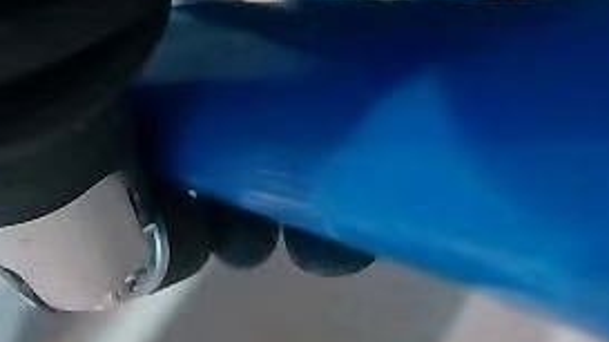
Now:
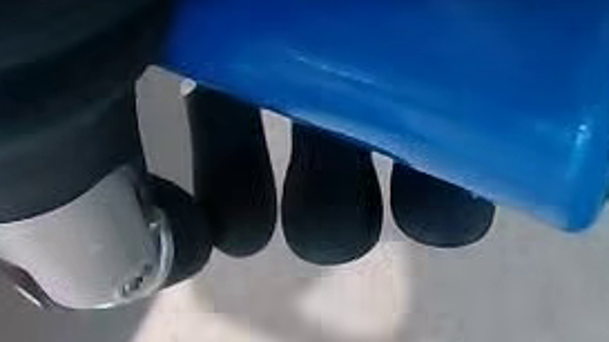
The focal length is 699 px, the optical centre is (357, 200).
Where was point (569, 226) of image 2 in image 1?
on the gripper
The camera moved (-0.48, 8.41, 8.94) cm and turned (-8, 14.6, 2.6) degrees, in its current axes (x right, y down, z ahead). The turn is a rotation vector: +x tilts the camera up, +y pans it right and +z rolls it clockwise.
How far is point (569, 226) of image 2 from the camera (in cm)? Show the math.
In image 1: it moves with the camera, so can't triangulate
Depth by eye ≈ 7.2 cm
